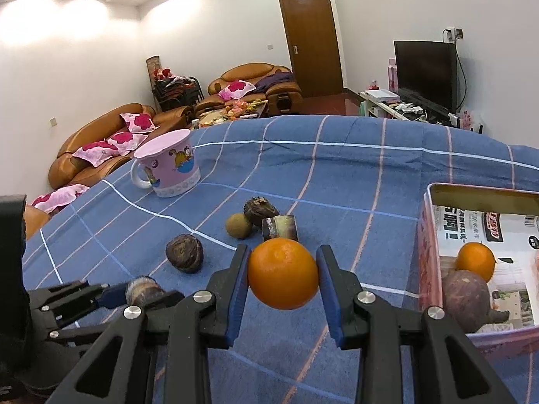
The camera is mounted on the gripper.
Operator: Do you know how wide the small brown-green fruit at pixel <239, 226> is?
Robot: ~1.1 inches
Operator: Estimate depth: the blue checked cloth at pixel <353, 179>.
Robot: ~11.1 inches
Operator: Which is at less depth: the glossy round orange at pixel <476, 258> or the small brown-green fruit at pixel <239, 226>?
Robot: the glossy round orange
